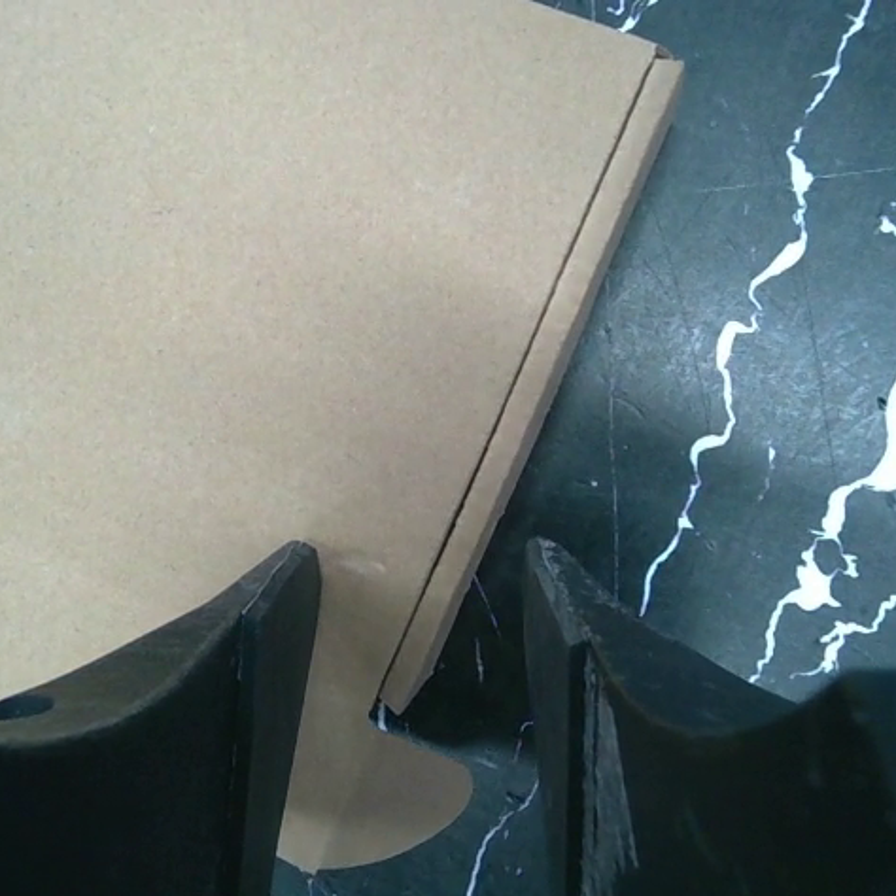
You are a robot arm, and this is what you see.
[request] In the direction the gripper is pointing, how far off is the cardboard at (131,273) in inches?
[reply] 1.8 inches.
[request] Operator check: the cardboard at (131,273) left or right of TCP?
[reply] Left.
